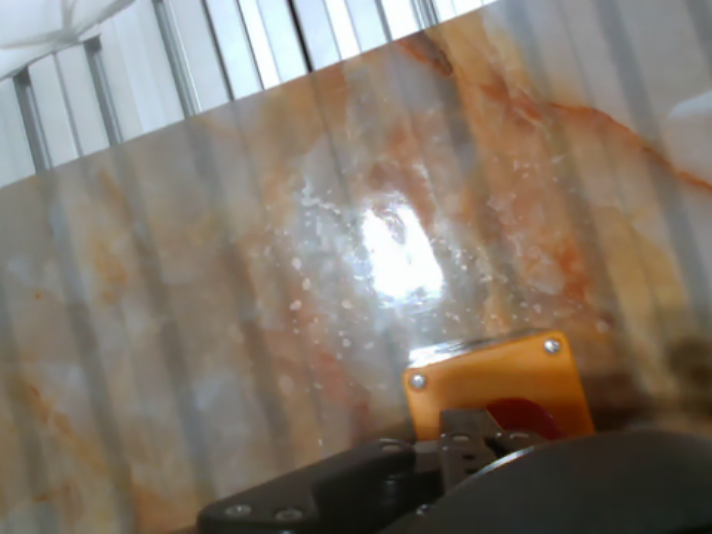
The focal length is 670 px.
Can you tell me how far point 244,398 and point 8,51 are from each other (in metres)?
0.239

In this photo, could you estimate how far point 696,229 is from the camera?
0.345m

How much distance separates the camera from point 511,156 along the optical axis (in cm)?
35.6

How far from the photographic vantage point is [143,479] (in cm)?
36.2

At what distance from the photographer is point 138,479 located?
1.189ft

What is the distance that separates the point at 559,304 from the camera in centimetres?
34.8

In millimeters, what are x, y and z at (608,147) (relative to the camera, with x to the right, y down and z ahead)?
(132, -62, 352)

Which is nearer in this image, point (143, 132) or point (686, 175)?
point (686, 175)

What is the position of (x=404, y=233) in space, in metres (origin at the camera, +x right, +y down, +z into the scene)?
(0.026, -0.018, 0.358)

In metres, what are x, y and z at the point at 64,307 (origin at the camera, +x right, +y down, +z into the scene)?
(-0.162, 0.023, 0.372)

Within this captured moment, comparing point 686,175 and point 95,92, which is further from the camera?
point 95,92

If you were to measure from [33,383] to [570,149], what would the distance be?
31.7cm

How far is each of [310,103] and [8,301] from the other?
20.2cm

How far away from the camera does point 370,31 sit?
1.210ft

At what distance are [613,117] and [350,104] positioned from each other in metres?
0.138

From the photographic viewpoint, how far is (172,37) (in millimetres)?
379

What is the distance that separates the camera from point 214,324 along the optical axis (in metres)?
0.364

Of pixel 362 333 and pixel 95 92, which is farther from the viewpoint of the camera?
pixel 95 92

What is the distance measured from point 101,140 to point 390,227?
17.1cm

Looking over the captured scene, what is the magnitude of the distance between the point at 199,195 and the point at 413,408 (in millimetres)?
170

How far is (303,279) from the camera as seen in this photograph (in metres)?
0.362
